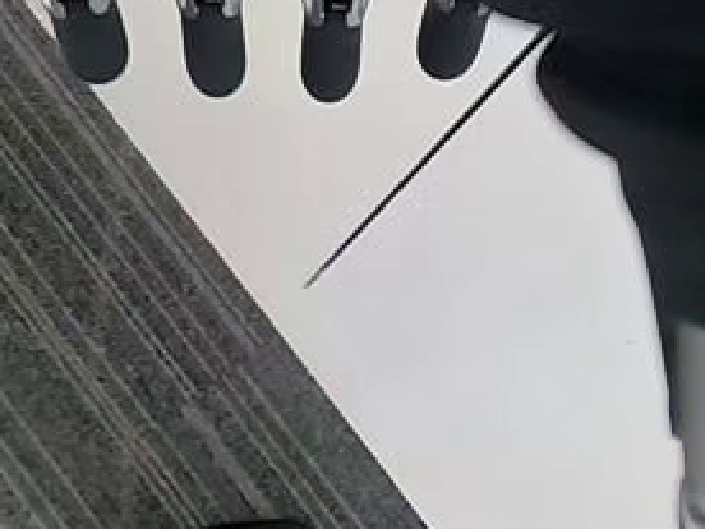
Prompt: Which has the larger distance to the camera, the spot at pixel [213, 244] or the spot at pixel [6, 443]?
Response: The spot at pixel [213, 244]

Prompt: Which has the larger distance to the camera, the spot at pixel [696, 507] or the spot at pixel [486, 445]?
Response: The spot at pixel [486, 445]

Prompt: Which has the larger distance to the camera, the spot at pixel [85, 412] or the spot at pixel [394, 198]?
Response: The spot at pixel [85, 412]

